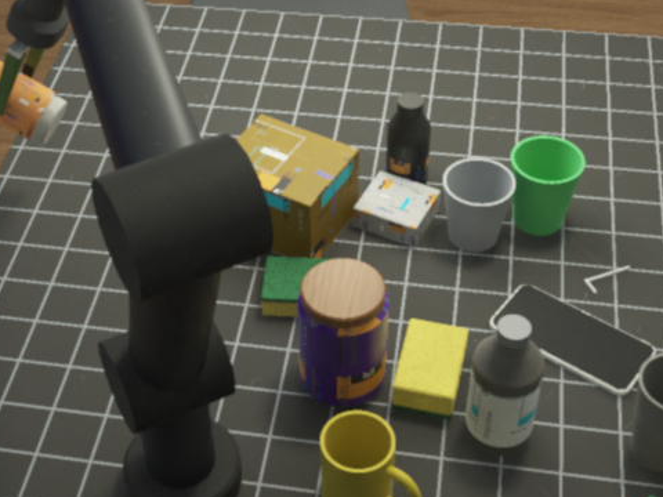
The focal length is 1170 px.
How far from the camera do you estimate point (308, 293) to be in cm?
113.0

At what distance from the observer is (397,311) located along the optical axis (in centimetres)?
129.7

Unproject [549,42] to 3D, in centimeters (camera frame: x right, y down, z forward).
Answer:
(30.1, -28.7, 164.9)

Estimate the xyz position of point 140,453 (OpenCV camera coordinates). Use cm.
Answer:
(-18.4, 19.8, 112.0)

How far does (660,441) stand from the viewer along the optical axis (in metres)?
1.11

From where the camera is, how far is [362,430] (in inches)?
43.53

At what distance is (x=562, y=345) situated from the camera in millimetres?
1251

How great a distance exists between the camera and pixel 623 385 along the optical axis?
3.984 feet

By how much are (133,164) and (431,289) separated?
2.041ft

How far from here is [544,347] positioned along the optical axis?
49.22 inches

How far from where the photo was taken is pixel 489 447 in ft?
3.79

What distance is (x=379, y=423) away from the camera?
1086 mm

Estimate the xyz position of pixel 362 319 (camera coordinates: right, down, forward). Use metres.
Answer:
(0.029, 0.067, 1.112)

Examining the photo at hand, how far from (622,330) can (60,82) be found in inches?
32.32
